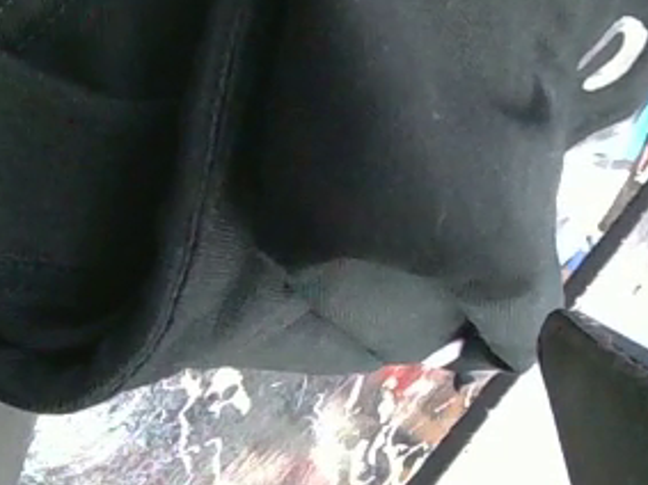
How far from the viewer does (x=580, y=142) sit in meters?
0.236

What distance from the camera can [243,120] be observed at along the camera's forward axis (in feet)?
0.393

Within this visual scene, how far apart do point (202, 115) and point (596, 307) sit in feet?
1.515

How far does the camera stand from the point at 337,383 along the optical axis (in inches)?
10.90

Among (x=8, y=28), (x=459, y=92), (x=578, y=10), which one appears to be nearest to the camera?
(x=8, y=28)

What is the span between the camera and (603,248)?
0.500m

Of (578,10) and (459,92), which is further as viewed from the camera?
(578,10)

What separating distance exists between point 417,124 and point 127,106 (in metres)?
0.041

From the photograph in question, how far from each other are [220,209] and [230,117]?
0.040 feet

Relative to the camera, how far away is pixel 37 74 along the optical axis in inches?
4.42

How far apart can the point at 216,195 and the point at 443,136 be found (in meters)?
0.037

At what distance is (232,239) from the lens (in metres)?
0.122

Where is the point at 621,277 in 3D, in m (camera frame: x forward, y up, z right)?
(0.551, -0.021, 0.181)

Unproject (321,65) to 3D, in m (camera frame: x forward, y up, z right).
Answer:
(0.117, 0.023, 0.000)

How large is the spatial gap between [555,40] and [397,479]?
0.252 meters

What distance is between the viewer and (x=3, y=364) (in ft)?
0.374

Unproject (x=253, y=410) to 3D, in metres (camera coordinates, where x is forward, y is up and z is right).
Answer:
(0.238, -0.044, -0.019)

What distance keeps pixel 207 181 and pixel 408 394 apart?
0.239 meters

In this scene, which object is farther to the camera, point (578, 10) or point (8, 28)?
point (578, 10)

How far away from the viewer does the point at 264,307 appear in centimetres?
14.2

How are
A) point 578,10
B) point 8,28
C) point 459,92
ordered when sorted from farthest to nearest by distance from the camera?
point 578,10, point 459,92, point 8,28

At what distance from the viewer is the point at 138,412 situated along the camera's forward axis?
0.193m
